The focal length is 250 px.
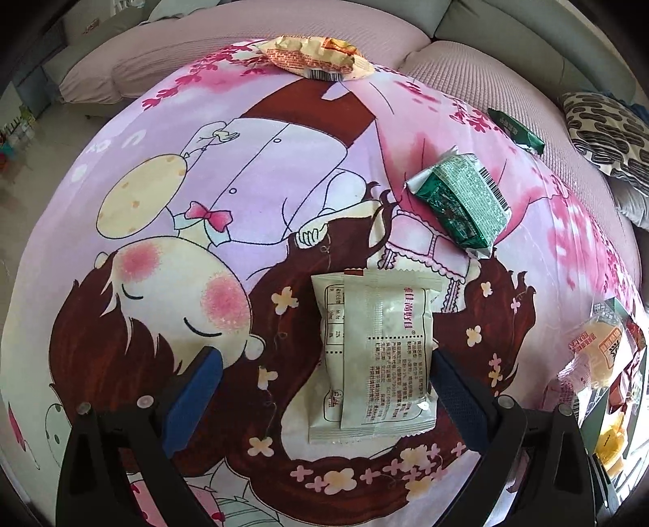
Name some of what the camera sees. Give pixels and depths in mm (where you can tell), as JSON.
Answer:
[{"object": "orange-yellow packet", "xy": [320, 58]}, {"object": "white snack packet", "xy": [373, 357], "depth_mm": 105}, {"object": "green packet", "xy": [458, 202], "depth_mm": 121}]

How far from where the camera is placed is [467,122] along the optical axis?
18.6 centimetres

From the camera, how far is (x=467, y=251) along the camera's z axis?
13.3 centimetres

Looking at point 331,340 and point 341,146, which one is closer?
point 331,340

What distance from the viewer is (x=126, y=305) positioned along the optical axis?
0.103 metres

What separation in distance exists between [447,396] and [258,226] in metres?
0.119

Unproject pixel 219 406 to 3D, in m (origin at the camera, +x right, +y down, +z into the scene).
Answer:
(-0.050, 0.061, 0.101)

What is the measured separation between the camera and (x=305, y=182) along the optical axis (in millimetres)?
130

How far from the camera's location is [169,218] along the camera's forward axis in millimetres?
113

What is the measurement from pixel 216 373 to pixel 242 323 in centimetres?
2.8

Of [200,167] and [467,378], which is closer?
[467,378]

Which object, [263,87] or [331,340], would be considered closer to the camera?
[331,340]

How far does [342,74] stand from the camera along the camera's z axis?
155mm

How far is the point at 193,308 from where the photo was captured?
110 millimetres

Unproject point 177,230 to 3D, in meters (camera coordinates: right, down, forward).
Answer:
(-0.077, -0.026, 0.113)

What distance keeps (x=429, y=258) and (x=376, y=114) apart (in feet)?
0.396

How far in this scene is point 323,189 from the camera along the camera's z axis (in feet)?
0.430

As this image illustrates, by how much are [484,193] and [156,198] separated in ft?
0.652
